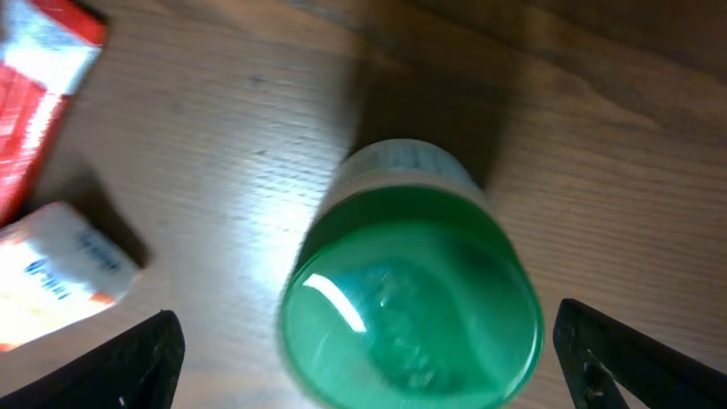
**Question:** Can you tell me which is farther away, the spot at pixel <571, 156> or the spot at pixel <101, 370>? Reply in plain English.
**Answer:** Between the spot at pixel <571, 156> and the spot at pixel <101, 370>, the greater distance from the camera belongs to the spot at pixel <571, 156>.

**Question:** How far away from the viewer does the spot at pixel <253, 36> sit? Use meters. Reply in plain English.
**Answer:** Seen from the camera, the spot at pixel <253, 36> lies at a depth of 0.146 m.

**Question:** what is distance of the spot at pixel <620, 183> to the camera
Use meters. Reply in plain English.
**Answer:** The camera sees the spot at pixel <620, 183> at a depth of 0.156 m.

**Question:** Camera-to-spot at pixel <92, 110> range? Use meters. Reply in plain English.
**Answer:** The camera's distance to the spot at pixel <92, 110> comes out to 0.162 m.

